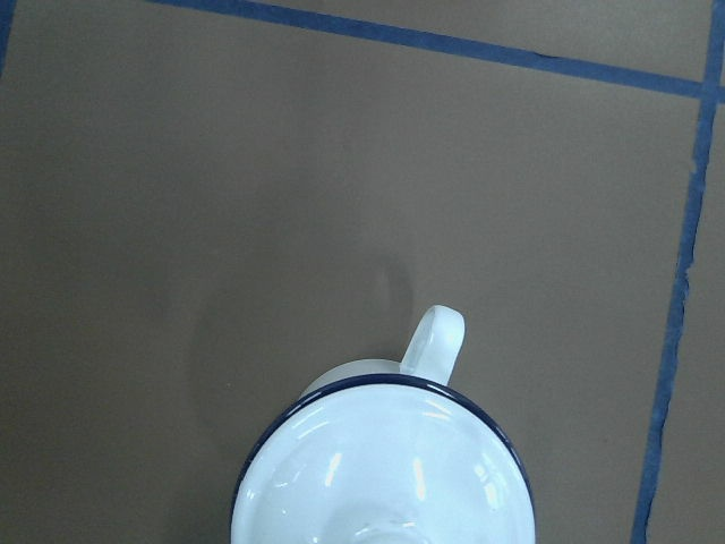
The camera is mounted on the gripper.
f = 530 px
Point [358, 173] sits 0.295m from the camera.
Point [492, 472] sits 0.183m from the camera.
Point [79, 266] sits 0.290m from the camera.
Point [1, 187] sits 0.291m from the camera.
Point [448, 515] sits 0.180m from the camera.
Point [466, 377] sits 0.293m from the camera.
